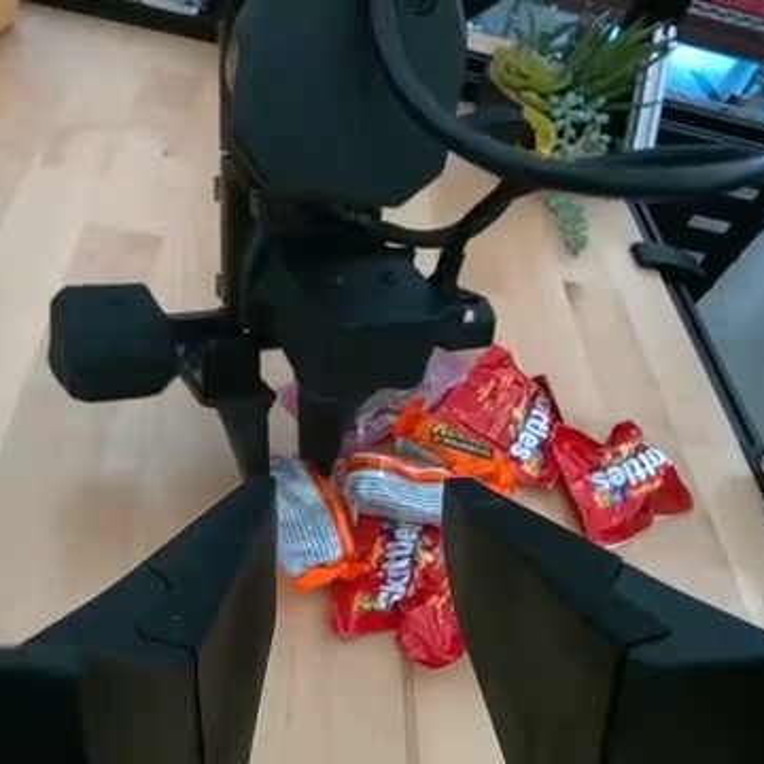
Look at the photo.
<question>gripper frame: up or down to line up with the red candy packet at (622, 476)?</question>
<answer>down</answer>
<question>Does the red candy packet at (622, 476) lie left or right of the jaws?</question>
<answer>right</answer>
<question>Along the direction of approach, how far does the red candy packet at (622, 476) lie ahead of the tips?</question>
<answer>9.1 in</answer>
